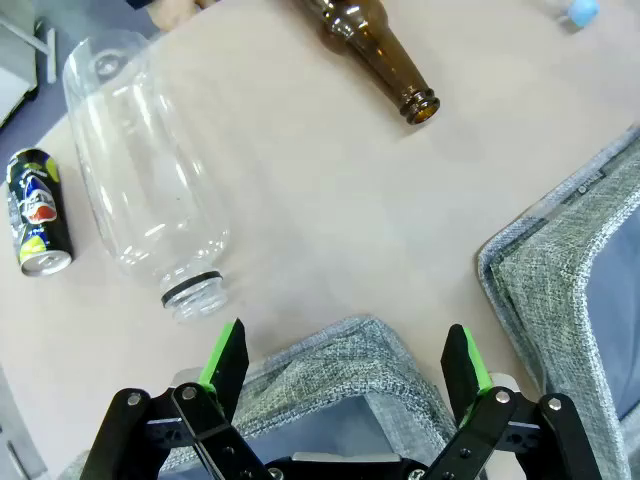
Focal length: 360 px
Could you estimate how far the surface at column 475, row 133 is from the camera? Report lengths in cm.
23.5 cm
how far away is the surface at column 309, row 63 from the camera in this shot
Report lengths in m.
0.257 m
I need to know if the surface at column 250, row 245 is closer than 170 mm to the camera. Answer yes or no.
no
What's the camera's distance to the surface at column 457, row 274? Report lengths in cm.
23.0 cm
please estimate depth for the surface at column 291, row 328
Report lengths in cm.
24.3 cm
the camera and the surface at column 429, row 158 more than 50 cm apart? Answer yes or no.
no
